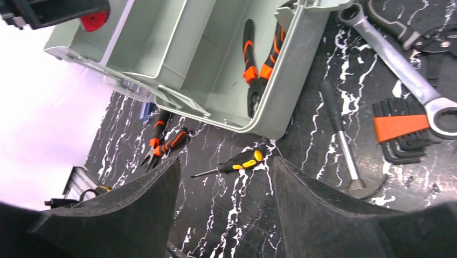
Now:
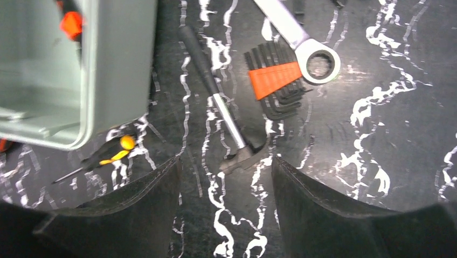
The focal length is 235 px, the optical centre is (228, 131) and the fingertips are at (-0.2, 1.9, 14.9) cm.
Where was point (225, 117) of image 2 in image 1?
[345, 152]
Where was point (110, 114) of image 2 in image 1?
[267, 121]
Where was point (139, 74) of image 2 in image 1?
[289, 104]
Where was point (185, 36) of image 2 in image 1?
[325, 88]
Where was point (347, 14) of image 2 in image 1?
out of view
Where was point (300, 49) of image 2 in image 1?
[431, 105]
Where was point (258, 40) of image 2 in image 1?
[387, 96]
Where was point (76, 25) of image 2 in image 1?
[253, 73]
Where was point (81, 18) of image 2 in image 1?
[256, 70]
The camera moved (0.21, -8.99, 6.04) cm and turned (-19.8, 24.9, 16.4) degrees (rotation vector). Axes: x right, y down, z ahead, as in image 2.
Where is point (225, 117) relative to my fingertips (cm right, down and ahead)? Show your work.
Match in image 1: (345, 152)
Lens distortion: small
Corrected for the turn = (345, 152) rotated by (19.8, -24.9, -16.4) degrees = (227, 53)
Shift in y = 53 - 117 = -64 px
Pixels from centre = 53 - 131 = -78 px
Depth = (focal length * move down - pixels from centre * move ahead) / shift = (235 * (-8.99) - (-78) * 6.04) / (-64) = (-2112.65 - (-471.12)) / (-64) = -1641.53 / (-64) = 25.6 cm
Right of the camera = (x - centre x) * depth / focal length = (225 - 228) * 25.6 / 235 = -0.3 cm
Down from the camera = (y - centre y) * depth / focal length = (117 - 131) * 25.6 / 235 = -1.5 cm
Offset = (right, down, depth) - fingertips = (-0.3, -1.5, 25.6) - (-0.2, 1.9, 14.9) = (-0.1, -3.4, 10.7) cm
If I closed now, would that point be between the fingertips? no
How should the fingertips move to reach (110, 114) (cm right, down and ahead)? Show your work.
Match in image 1: (267, 121)
Lens distortion: small
Corrected for the turn = (267, 121) rotated by (19.8, -24.9, -16.4) degrees = (144, 37)
Shift in y = 37 - 114 = -77 px
Pixels from centre = 37 - 131 = -94 px
Depth = (focal length * move down - pixels from centre * move ahead) / shift = (235 * (-8.99) - (-94) * 6.04) / (-77) = (-2112.65 - (-567.76)) / (-77) = -1544.89 / (-77) = 20.1 cm
Right of the camera ~ -10.3 cm
Down from the camera ~ -1.4 cm
Offset = (right, down, depth) - fingertips = (-10.3, -1.4, 20.1) - (-0.2, 1.9, 14.9) = (-10.1, -3.3, 5.2) cm
If I closed now, would that point be between the fingertips? no
